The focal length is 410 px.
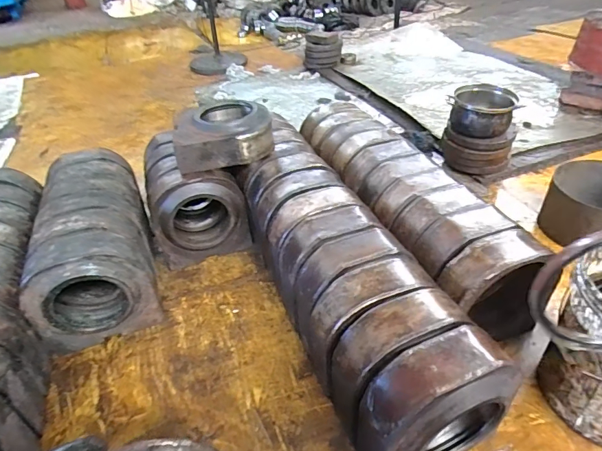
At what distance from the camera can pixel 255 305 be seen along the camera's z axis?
1188 millimetres

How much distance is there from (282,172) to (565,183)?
0.959m

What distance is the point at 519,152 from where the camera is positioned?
1.773 m

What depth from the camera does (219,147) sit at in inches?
47.41

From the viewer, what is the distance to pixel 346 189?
45.03 inches

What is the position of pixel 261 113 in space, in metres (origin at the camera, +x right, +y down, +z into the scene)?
(-0.129, -0.366, 1.327)

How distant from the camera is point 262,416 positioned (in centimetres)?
91.8

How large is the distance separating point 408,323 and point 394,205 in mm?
430

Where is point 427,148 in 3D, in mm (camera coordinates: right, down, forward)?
(572, -351, 1846)

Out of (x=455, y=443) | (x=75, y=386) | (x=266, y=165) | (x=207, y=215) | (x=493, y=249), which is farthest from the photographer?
(x=207, y=215)

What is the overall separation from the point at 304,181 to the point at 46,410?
839mm

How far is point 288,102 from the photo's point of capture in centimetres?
254.4

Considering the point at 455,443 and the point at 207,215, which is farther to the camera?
the point at 207,215

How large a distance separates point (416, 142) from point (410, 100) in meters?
0.575

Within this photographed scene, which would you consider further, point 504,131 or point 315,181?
point 504,131

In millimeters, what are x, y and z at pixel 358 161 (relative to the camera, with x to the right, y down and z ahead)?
(177, -196, 1256)

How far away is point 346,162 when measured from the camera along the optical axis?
1306 mm

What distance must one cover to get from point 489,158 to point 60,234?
1.485 meters

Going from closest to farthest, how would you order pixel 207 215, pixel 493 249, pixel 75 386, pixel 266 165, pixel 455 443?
pixel 455 443
pixel 493 249
pixel 75 386
pixel 266 165
pixel 207 215

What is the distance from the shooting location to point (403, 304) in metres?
0.776

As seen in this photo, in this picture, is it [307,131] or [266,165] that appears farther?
[307,131]

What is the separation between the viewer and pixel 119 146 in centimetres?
222.8

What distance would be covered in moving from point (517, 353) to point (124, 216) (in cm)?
112.4
